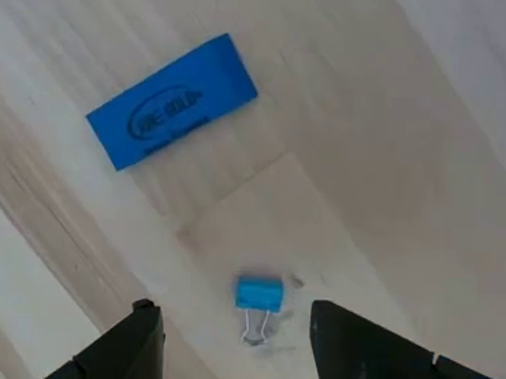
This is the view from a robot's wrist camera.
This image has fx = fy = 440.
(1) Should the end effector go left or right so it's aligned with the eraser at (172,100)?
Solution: left
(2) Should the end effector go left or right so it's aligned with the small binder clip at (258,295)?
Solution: right
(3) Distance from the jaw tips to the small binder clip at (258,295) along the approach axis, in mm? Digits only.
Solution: 36
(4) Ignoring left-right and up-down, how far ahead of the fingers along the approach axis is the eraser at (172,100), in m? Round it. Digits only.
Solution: 0.04
